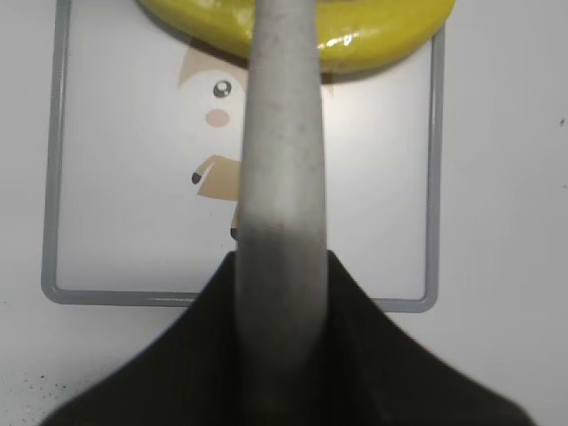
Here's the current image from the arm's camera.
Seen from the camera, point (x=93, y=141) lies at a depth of 25 cm.
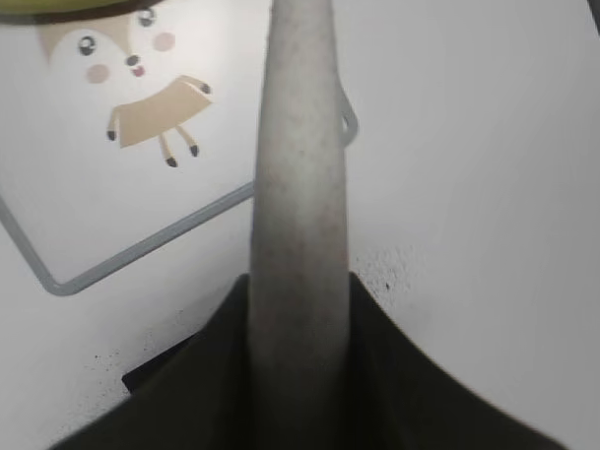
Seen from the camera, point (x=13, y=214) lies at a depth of 30 cm.
